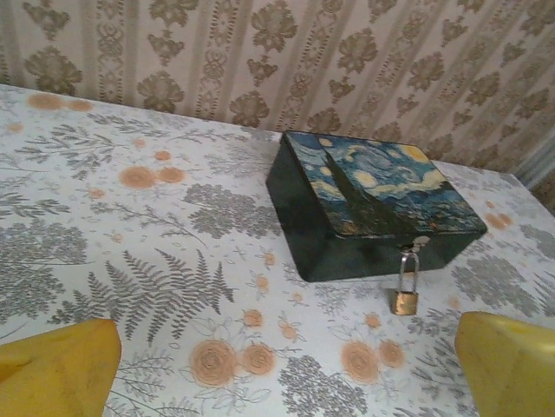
Which one's nearer, the spot at pixel (127, 268) or the spot at pixel (143, 201)?
(A) the spot at pixel (127, 268) (B) the spot at pixel (143, 201)
(A)
What's the camera's distance to the padlock at (403, 294)?
(A) 125.2 centimeters (B) 39.1 centimeters (C) 84.9 centimeters (D) 57.6 centimeters
(B)
Looking at this photo, what's the depth of the spot at pixel (409, 230)?
(A) 21.9 centimeters (B) 37.4 centimeters
(B)
